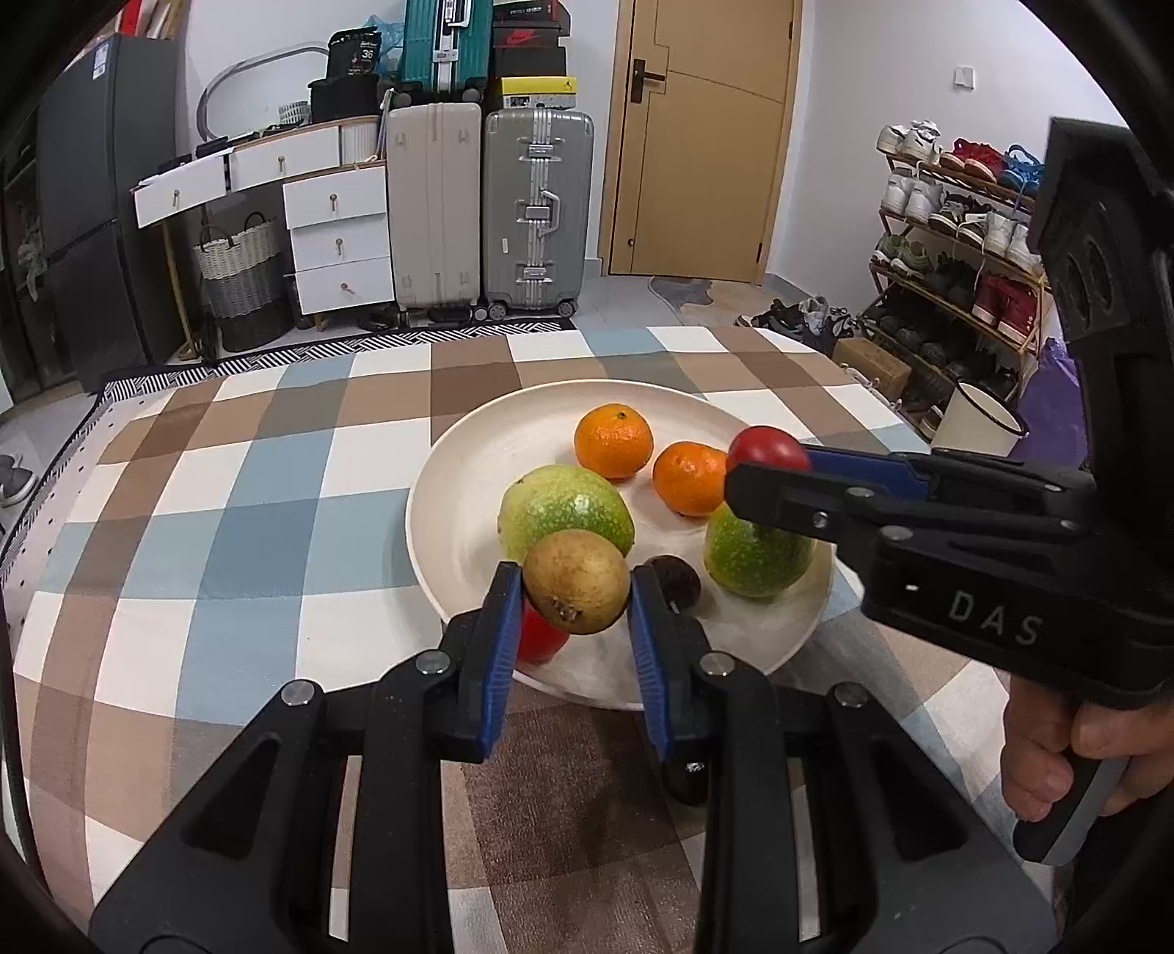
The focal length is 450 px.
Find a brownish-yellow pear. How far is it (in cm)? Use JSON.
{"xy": [578, 582], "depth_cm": 10.7}
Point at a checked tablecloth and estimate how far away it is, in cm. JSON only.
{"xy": [221, 500], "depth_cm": 20.6}
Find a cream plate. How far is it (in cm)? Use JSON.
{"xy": [470, 470], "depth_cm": 22.6}
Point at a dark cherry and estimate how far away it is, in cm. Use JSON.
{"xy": [676, 582], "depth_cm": 16.8}
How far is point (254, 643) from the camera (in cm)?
14.7
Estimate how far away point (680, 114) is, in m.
1.538
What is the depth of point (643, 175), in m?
1.712
